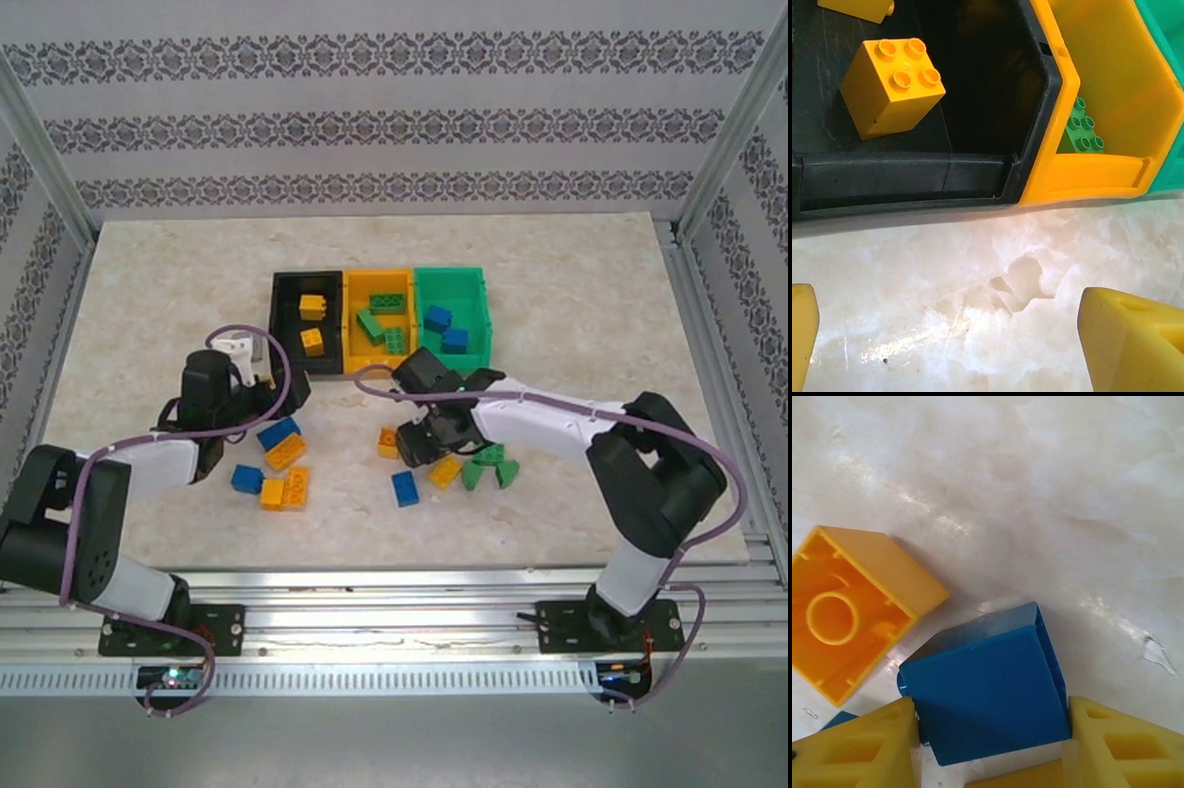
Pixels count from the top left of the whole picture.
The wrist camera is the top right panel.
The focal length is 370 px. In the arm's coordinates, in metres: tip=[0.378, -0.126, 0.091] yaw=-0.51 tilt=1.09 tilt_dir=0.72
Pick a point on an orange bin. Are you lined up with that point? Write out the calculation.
Orange bin: pixel (1092, 63)
Going straight down, the gripper lands at: (848, 334)
Error right in the image: about 0.143 m
Error up in the image: about 0.191 m
Image right, in the arm's axes = (cos(yaw), sin(yaw)) = (cos(-0.51), sin(-0.51)) = (0.873, -0.488)
Image up, in the arm's axes = (-sin(yaw), cos(yaw)) = (0.488, 0.873)
Move = error right * image right + error up * image up = 0.143 * (0.873, -0.488) + 0.191 * (0.488, 0.873) = (0.218, 0.097) m
Target = tip + move = (0.378, -0.126) + (0.218, 0.097) = (0.596, -0.029) m
Length of the move = sqrt(0.218^2 + 0.097^2) = 0.239 m
Lined up (within 0.02 m)? 0.239 >= 0.02, so no
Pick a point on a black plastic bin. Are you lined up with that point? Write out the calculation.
Black plastic bin: pixel (905, 187)
Going straight down, the gripper lands at: (848, 334)
Error right in the image: about 0.003 m
Error up in the image: about 0.052 m
Image right, in the arm's axes = (cos(yaw), sin(yaw)) = (cos(-0.51), sin(-0.51)) = (0.873, -0.488)
Image up, in the arm's axes = (-sin(yaw), cos(yaw)) = (0.488, 0.873)
Move = error right * image right + error up * image up = 0.003 * (0.873, -0.488) + 0.052 * (0.488, 0.873) = (0.028, 0.044) m
Target = tip + move = (0.378, -0.126) + (0.028, 0.044) = (0.406, -0.082) m
Length of the move = sqrt(0.028^2 + 0.044^2) = 0.052 m
Lined up (within 0.02 m)? 0.052 >= 0.02, so no
